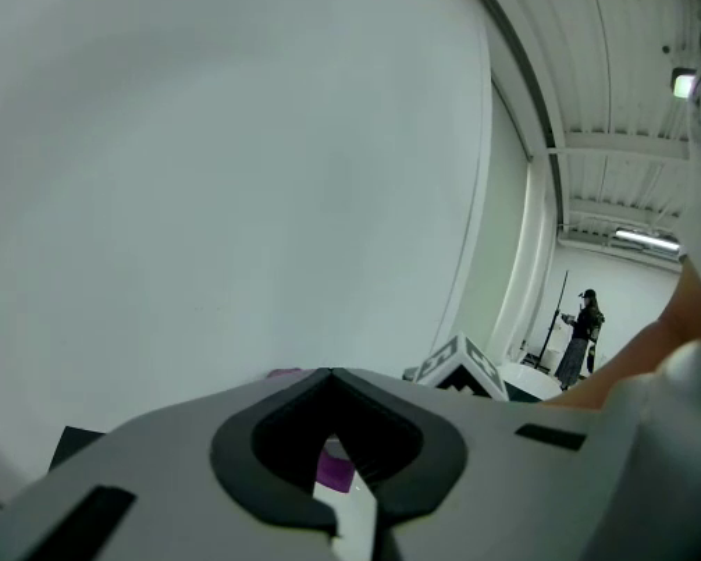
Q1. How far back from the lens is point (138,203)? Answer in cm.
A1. Approximately 17.5 centimetres.

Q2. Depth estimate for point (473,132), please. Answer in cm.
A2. Approximately 58.9 centimetres.

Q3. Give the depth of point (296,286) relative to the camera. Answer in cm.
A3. Around 33.7 centimetres.

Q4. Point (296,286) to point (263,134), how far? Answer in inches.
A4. Looks like 9.4 inches.

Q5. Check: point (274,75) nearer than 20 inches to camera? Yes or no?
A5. Yes.

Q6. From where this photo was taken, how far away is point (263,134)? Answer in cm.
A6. I'd say 24.3 centimetres.

